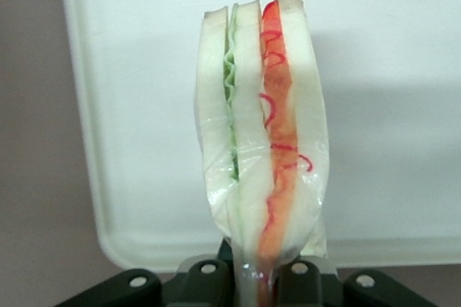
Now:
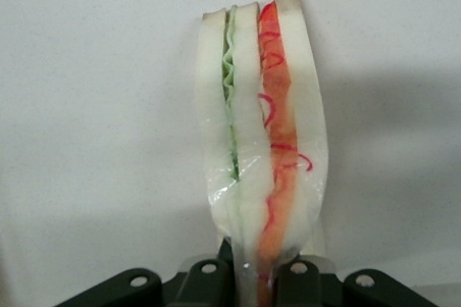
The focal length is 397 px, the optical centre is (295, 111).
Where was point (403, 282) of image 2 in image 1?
[392, 233]
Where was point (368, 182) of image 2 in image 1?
[376, 161]
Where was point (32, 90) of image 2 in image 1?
[152, 78]
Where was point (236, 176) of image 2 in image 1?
moved
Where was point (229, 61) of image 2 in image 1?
moved
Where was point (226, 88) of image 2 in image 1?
moved
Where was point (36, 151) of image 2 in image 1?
[148, 121]
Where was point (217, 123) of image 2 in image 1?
moved
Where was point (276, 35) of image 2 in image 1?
moved
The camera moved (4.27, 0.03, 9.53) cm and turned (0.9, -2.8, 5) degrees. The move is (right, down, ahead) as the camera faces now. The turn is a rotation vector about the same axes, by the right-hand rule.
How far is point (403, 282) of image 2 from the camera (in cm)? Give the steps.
Match in image 1: (392, 233)
Lens distortion: small
Corrected for the turn = (392, 233) rotated by (-0.9, 2.8, -5) degrees = (424, 232)
Shift in y = 232 - 282 = -50 px
Pixels from centre = 232 - 111 = 121 px
Depth = (focal length · move down - pixels from centre · move ahead) / shift = (397 · 0.03 - 121 · 9.53) / (-50) = (11.91 - 1153.13) / (-50) = -1141.22 / (-50) = 22.8 cm
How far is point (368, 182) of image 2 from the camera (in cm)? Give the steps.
Match in image 1: (376, 161)
Lens distortion: small
Corrected for the turn = (376, 161) rotated by (-0.9, 2.8, -5) degrees = (401, 160)
Shift in x = 401 - 368 = 33 px
Pixels from centre = 401 - 295 = 106 px
Depth = (focal length · move right - pixels from centre · move ahead) / shift = (397 · 4.27 - 106 · 9.53) / 33 = (1695.19 - 1010.18) / 33 = 685.01 / 33 = 20.8 cm
